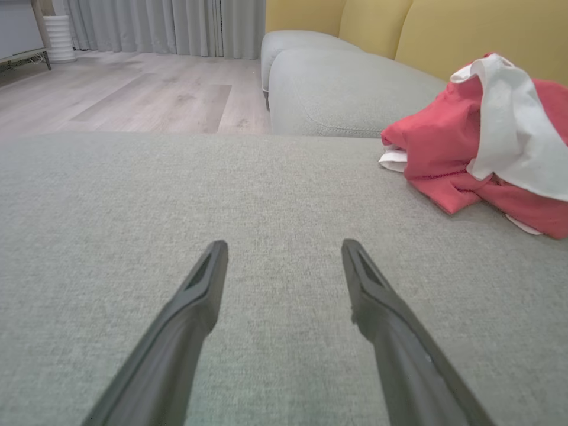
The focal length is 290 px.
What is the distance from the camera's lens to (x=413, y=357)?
61 millimetres

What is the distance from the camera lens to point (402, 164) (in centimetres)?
28.7

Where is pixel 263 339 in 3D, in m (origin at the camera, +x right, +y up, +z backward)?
(-0.010, -0.061, -0.136)

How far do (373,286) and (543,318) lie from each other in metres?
0.145

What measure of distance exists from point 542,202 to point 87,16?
13.357 ft

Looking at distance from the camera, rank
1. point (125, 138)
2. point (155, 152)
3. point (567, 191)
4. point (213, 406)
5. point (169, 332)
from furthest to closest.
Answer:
point (125, 138)
point (155, 152)
point (567, 191)
point (213, 406)
point (169, 332)

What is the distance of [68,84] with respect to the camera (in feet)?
6.313

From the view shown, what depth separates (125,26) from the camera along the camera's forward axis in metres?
3.050

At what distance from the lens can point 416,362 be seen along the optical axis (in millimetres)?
59

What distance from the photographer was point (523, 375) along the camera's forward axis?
0.129m

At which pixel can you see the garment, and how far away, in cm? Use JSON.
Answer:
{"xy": [496, 148], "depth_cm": 20.4}

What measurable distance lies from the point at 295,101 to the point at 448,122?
555 millimetres

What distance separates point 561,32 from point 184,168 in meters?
0.899

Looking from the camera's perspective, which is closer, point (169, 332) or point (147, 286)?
point (169, 332)

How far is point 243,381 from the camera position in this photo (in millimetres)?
121

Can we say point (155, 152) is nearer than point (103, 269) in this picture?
No

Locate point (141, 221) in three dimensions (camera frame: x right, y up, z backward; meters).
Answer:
(-0.099, -0.006, -0.200)

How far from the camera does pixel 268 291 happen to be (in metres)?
0.158
